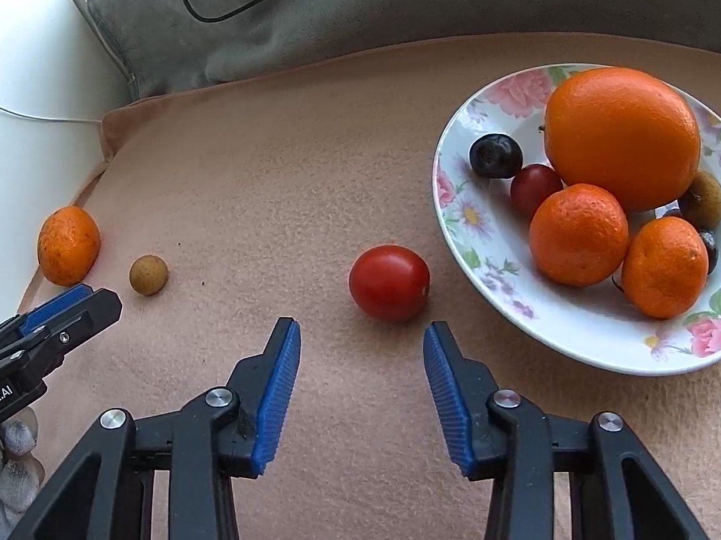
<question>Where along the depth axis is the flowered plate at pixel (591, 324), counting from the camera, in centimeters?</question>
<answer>10.4 cm</answer>
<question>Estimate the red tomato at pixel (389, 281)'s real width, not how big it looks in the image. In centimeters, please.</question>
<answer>3.3 cm</answer>
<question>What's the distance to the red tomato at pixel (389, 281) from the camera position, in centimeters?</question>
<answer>13.9 cm</answer>
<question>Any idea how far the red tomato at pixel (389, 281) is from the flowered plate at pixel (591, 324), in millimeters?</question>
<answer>78 mm</answer>
